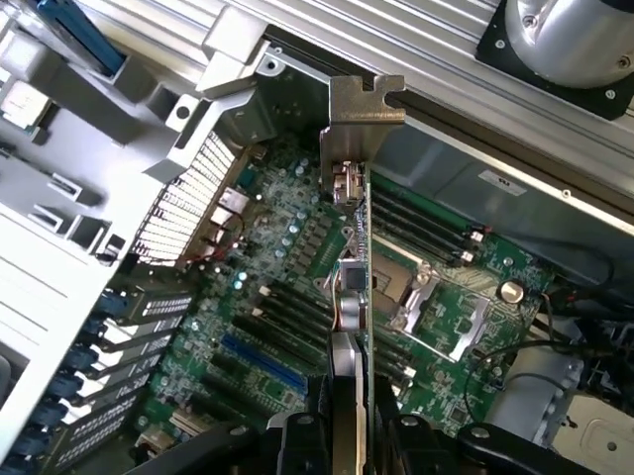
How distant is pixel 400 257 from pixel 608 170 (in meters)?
0.230

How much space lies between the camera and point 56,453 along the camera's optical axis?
0.262m

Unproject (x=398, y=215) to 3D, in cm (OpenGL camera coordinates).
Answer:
(7.8, 2.5, -36.9)

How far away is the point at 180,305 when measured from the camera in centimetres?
34.2

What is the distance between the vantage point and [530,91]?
0.400m

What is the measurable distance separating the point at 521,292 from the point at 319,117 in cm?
24.0

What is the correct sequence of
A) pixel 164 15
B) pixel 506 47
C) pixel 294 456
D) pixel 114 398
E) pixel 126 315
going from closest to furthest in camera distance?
pixel 294 456 < pixel 126 315 < pixel 114 398 < pixel 506 47 < pixel 164 15

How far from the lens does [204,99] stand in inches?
9.84

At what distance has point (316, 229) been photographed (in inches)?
14.55

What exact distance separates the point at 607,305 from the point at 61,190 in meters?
0.528

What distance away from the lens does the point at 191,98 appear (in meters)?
0.250

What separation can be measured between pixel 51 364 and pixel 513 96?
1.498 feet

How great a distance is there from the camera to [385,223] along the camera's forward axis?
36.9cm

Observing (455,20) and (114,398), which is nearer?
(114,398)

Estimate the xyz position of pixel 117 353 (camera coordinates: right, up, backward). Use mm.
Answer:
(-144, -81, -279)

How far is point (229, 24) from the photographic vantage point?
9.40 inches

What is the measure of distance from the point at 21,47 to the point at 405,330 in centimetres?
36.7

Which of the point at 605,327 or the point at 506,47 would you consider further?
the point at 506,47

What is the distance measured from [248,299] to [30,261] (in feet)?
0.805

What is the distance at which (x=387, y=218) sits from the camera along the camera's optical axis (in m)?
0.369

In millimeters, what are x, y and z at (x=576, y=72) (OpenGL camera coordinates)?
(250, 163, -370)

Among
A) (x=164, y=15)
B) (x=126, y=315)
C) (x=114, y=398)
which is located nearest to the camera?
(x=126, y=315)
